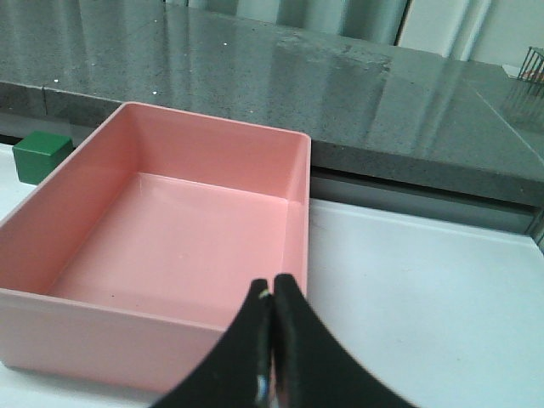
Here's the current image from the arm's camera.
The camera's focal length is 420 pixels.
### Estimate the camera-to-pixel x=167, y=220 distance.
approx. 50.2 cm

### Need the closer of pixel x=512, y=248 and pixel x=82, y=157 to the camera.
pixel x=82, y=157

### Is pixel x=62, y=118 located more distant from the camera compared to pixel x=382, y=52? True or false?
false

